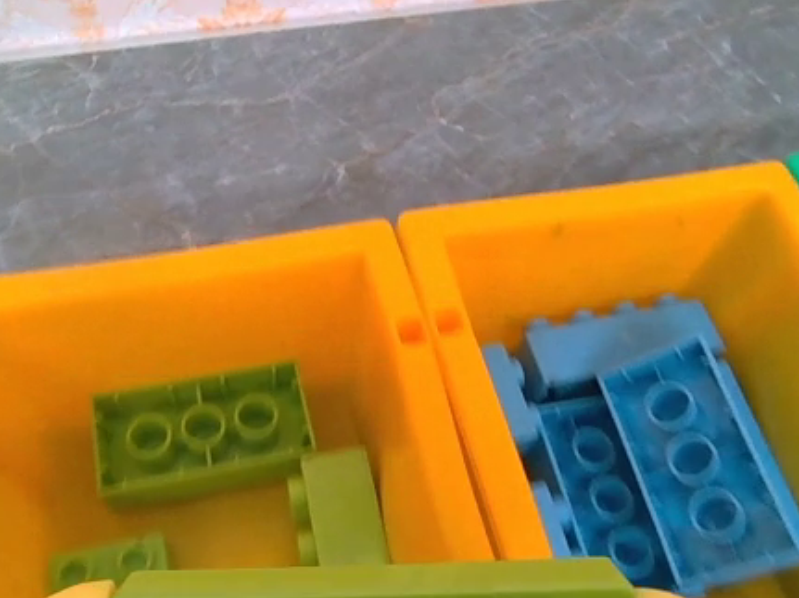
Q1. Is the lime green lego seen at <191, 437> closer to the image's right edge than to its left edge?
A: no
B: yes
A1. A

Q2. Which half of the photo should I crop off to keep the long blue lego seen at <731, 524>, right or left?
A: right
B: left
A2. B

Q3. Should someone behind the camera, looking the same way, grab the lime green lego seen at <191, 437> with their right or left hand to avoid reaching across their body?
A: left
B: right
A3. A

